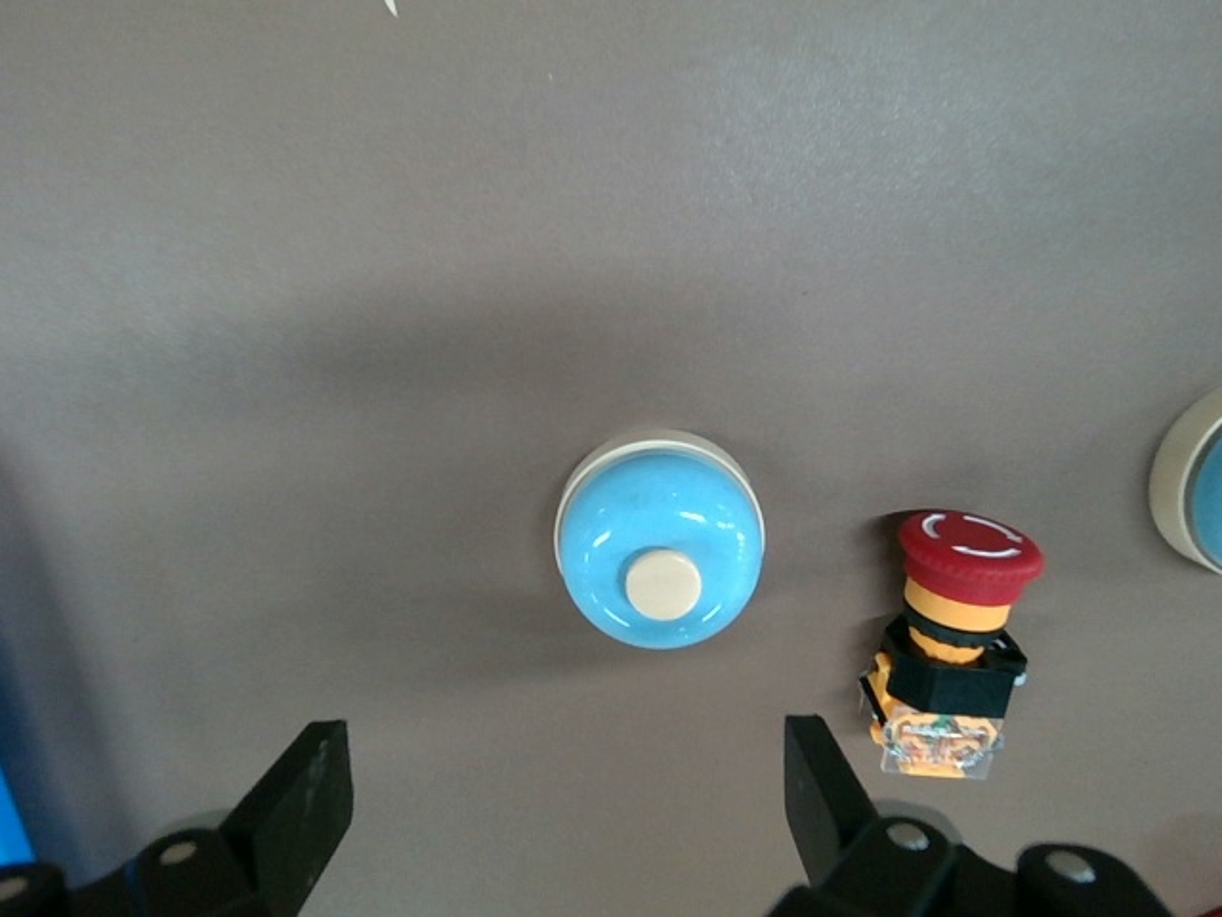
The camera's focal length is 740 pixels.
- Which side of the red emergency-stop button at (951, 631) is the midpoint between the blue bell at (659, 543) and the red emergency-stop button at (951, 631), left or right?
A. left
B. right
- A
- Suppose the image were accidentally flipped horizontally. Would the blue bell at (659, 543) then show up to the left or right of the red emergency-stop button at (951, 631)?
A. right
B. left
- A
